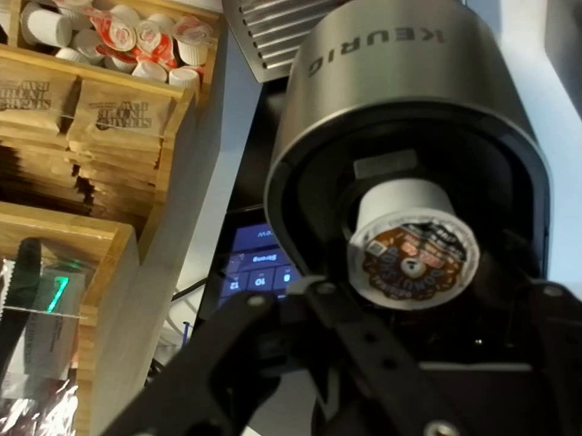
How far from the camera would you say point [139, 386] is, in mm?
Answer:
344 mm
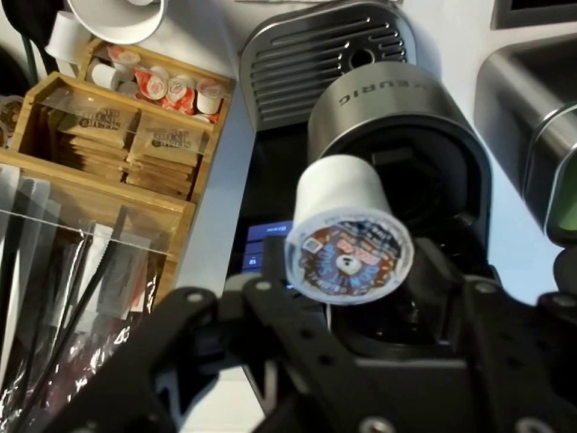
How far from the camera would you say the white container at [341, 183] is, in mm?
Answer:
164 mm
